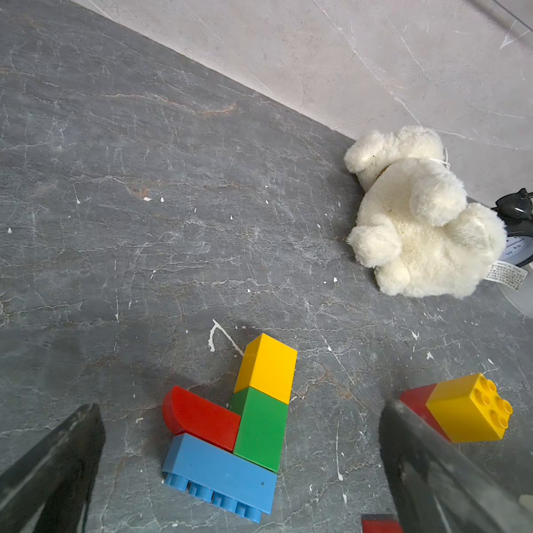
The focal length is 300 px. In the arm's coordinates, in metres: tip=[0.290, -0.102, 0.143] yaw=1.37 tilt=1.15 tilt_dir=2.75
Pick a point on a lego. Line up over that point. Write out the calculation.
Lego: at (207, 472)
Going straight down, the gripper lands at: (168, 454)
Gap right in the picture ≈ 0.022 m
Gap up in the picture ≈ -0.008 m
Picture right, in the arm's axes = (cos(yaw), sin(yaw)) = (cos(1.37), sin(1.37)) = (0.199, 0.980)
Picture up, in the arm's axes = (-sin(yaw), cos(yaw)) = (-0.980, 0.199)
Move = gap right × picture right + gap up × picture up = 0.022 × (0.199, 0.980) + (-0.008) × (-0.980, 0.199) = (0.012, 0.020) m
New position = tip + move = (0.290, -0.102) + (0.012, 0.020) = (0.302, -0.082) m
Distance to move = √(0.012² + 0.020²) = 0.023 m
Already lined up (within 0.02 m)? 0.023 ≥ 0.02, so no
